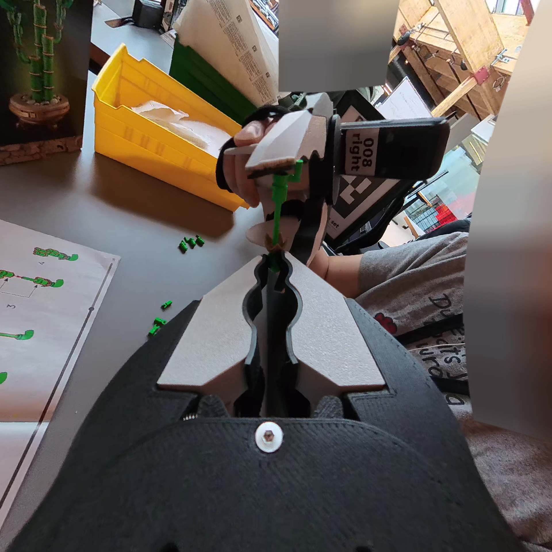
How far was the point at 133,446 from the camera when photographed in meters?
0.05

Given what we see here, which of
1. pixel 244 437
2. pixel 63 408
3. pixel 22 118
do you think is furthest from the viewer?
pixel 22 118

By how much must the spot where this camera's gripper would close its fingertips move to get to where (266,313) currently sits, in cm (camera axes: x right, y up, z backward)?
(-1.7, -8.5, -28.3)

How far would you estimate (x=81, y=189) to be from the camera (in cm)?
33.8

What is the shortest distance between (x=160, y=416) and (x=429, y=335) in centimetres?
35.9

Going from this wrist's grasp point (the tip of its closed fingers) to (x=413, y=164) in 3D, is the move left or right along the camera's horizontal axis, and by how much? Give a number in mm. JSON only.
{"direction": "right", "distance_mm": 115}

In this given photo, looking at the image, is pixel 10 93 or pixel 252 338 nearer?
pixel 252 338

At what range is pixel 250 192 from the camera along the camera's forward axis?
22.1 centimetres

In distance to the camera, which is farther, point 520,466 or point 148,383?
point 520,466

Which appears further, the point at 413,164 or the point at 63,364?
the point at 63,364

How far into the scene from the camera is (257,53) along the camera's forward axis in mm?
565

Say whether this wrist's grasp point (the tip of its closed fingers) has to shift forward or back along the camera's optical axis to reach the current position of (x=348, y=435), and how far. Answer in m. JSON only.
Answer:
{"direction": "back", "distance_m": 0.102}

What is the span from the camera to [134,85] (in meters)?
0.46

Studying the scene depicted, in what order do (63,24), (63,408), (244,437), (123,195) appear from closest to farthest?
(244,437) → (63,408) → (63,24) → (123,195)

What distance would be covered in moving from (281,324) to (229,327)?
13.48 inches

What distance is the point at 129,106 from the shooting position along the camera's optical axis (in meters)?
0.48

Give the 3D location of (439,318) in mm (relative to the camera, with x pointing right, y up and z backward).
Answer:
(228, -59, -323)

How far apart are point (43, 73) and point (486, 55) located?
23.349 ft

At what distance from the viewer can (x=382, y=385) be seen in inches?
2.52

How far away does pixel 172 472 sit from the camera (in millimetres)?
45

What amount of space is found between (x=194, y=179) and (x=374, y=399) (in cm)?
48.2

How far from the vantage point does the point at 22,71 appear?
0.25 metres

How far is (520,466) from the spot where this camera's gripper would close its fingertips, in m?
0.31

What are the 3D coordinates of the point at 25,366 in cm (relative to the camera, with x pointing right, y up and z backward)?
(-22.8, -8.2, -21.1)

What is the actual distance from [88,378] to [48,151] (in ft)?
1.06

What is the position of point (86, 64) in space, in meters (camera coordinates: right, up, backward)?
(-0.241, 0.268, -0.294)

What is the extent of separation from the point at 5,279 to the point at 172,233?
20.5cm
